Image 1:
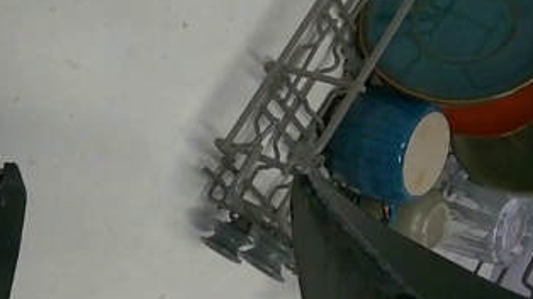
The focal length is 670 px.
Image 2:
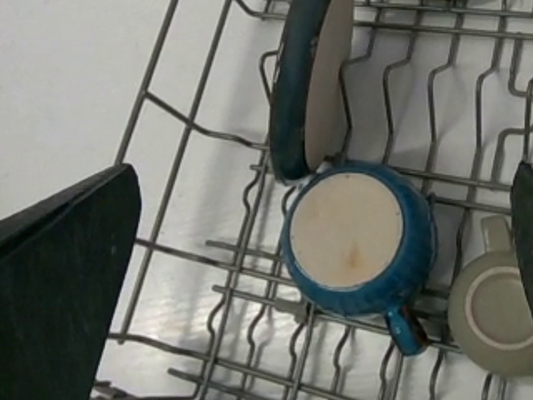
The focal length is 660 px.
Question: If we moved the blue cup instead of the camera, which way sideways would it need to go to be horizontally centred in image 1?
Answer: left

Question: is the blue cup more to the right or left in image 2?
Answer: right

